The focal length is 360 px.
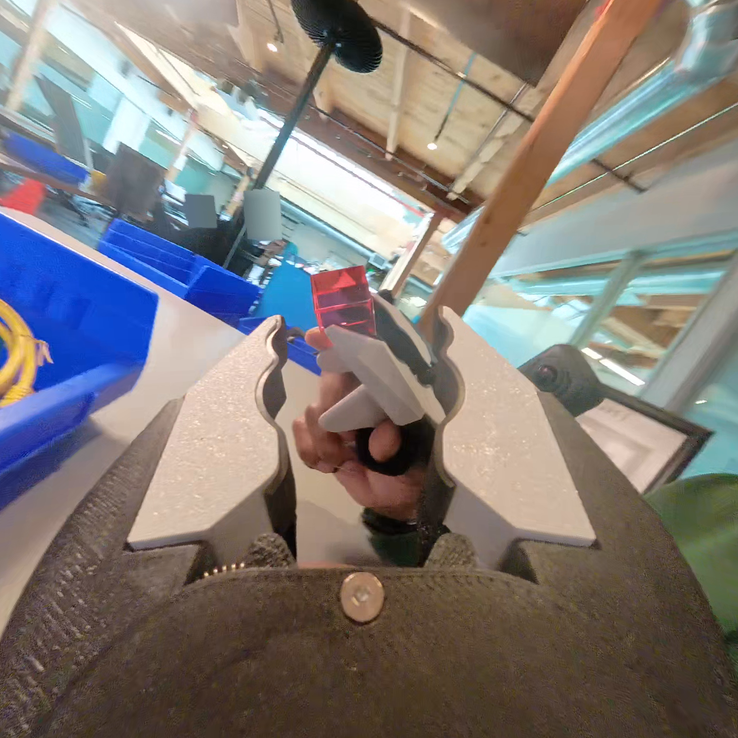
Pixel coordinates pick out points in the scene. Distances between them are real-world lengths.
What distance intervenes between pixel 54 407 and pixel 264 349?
155 millimetres

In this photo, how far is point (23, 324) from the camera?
239mm

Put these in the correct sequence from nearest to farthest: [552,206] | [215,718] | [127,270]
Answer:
[215,718] < [127,270] < [552,206]

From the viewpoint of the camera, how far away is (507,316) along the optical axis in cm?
470.3

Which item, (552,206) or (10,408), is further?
(552,206)

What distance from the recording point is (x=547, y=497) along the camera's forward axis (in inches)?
2.72

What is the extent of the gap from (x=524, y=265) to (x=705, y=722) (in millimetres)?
5364

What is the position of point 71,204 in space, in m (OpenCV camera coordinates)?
(-3.314, -1.833, 3.887)

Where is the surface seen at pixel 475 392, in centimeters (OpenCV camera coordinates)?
(2.7, 0.6, 9.2)

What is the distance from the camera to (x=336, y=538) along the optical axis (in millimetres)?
299

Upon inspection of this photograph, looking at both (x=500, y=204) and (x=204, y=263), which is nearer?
(x=204, y=263)

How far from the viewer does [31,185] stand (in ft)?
10.221

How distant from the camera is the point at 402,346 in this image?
21.3 cm

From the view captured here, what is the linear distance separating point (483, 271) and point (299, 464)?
5.365 ft

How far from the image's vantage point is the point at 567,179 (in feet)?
13.895

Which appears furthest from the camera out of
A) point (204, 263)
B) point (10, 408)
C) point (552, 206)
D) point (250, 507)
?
point (552, 206)

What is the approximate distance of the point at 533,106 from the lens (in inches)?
122.06

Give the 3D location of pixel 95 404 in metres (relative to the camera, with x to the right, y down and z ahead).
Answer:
(-0.171, 0.022, 0.225)

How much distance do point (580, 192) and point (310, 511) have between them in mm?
5041

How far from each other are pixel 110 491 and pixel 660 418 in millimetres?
768

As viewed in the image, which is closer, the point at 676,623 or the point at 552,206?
the point at 676,623

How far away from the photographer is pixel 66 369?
0.262 metres
